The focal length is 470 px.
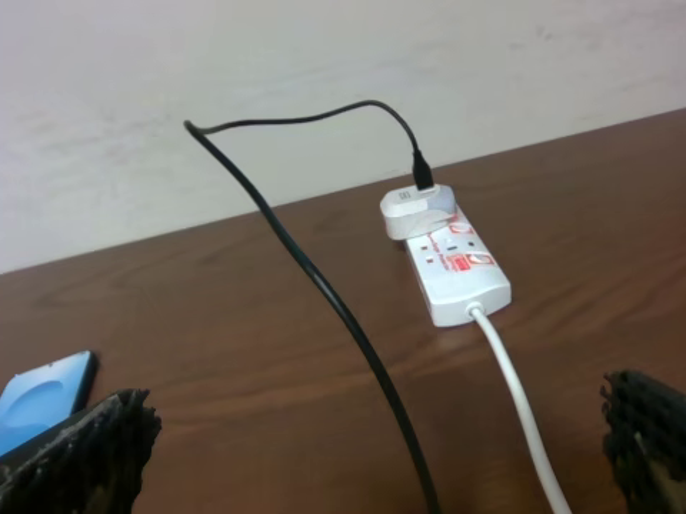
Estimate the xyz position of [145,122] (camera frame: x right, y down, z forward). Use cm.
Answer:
(-23.5, -16.1, 56.0)

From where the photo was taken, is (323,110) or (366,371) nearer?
(366,371)

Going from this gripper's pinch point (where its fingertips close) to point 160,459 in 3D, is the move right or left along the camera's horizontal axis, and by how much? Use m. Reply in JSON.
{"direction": "left", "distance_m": 0.124}

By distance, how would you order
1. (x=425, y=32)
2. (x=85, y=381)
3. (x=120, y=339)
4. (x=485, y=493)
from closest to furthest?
(x=485, y=493) → (x=85, y=381) → (x=120, y=339) → (x=425, y=32)

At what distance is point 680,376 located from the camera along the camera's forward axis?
0.269 m

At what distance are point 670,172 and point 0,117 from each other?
74.8cm

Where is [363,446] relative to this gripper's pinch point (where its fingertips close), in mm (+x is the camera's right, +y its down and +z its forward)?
(9, 82, 189)

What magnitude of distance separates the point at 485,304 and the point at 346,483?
0.163m

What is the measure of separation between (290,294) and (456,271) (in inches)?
6.30

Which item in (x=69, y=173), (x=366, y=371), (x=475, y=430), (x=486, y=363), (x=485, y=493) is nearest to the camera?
(x=485, y=493)

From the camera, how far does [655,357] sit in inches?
11.22

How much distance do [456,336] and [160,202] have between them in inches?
17.25

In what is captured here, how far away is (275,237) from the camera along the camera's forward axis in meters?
0.551

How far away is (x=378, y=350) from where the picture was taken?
1.151 ft

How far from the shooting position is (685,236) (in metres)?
0.380

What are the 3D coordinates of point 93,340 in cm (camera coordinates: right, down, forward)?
(-23.7, 8.0, 45.2)

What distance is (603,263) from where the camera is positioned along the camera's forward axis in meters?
0.374

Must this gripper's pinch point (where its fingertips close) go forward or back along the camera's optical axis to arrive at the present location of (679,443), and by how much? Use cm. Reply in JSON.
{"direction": "back", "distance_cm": 2.4}

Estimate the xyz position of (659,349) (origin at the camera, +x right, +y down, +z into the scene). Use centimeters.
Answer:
(20.5, 6.0, 28.9)

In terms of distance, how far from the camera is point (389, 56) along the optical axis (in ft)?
1.799

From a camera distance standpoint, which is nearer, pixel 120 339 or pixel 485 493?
pixel 485 493

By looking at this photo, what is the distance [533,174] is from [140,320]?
462 mm

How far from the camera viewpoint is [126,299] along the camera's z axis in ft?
1.664

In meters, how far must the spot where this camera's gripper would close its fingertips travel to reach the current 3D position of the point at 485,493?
0.186

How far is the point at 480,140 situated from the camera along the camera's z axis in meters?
0.611

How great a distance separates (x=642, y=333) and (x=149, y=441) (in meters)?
0.320

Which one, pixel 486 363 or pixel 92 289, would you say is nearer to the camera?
pixel 486 363
